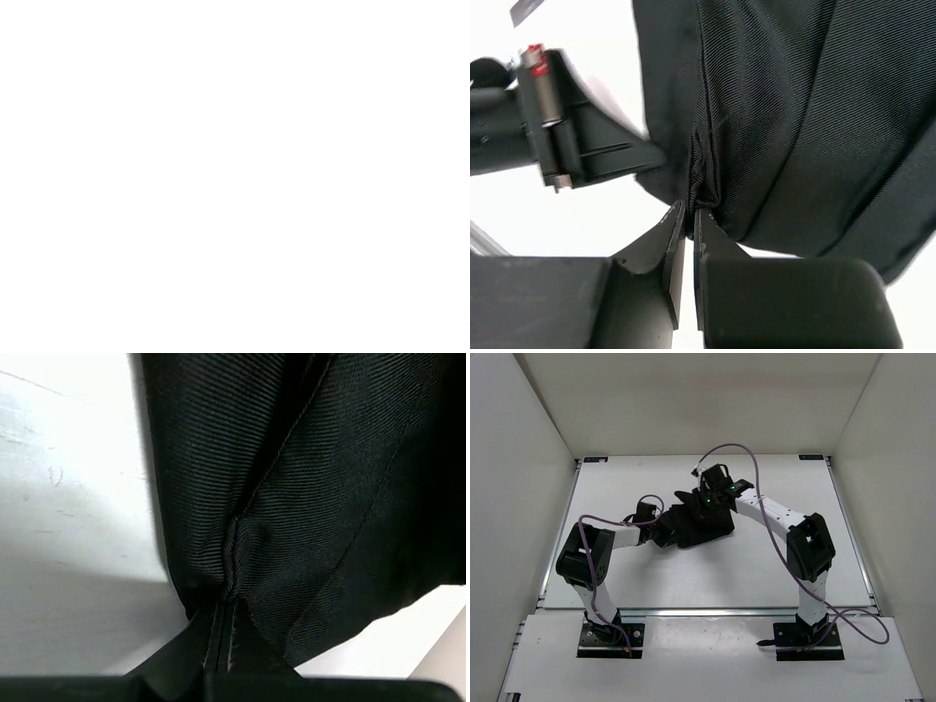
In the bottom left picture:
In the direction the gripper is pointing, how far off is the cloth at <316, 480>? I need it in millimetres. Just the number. 22
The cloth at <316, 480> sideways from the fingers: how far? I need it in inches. right by 1.1
